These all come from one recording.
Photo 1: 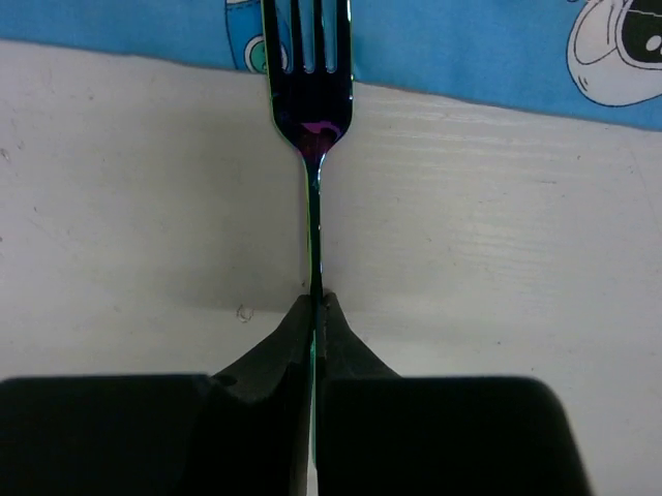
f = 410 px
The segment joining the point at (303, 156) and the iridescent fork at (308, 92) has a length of 0.7 inches.
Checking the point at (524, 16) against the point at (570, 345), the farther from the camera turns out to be the point at (570, 345).
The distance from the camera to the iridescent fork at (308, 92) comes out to 4.5 inches.
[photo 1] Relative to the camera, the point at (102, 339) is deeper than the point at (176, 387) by 5.0 inches.
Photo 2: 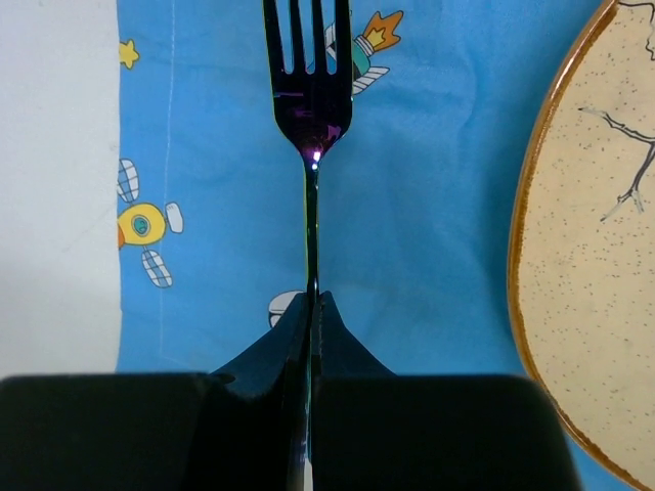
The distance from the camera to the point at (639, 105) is 4.6 inches.
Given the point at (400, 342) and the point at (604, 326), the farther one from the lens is the point at (400, 342).
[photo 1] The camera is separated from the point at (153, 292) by 5.9 inches.
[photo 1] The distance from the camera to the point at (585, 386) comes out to 6.6 inches.
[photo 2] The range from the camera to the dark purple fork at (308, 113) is 4.6 inches.
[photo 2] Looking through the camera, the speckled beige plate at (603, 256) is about 5.2 inches away.
